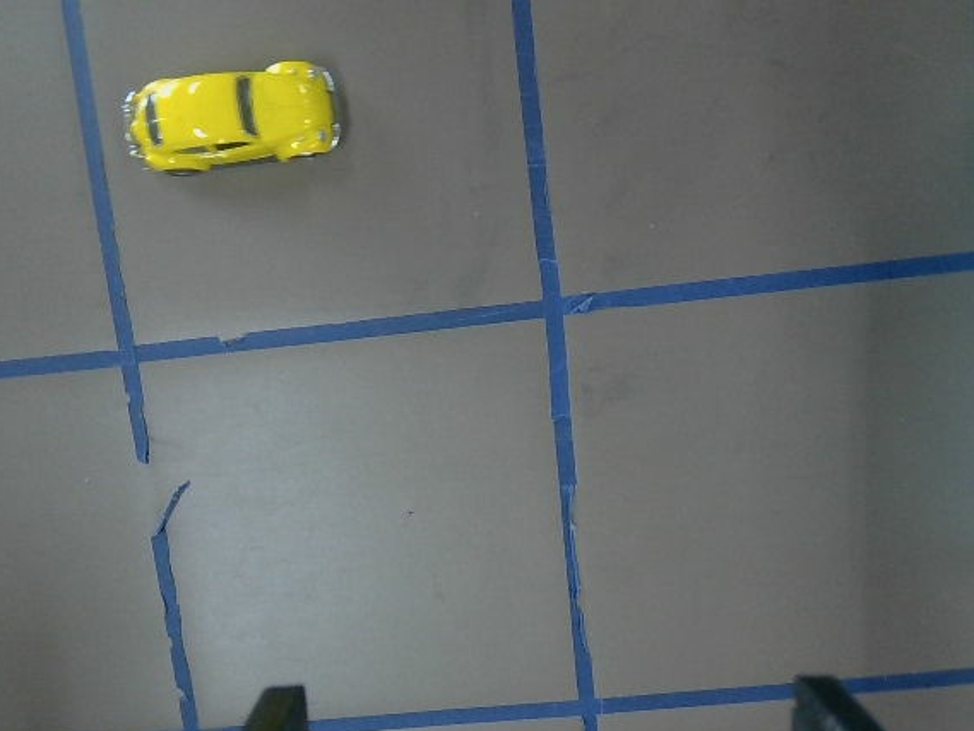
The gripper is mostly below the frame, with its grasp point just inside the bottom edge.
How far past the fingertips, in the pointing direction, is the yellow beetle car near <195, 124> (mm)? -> 267 millimeters
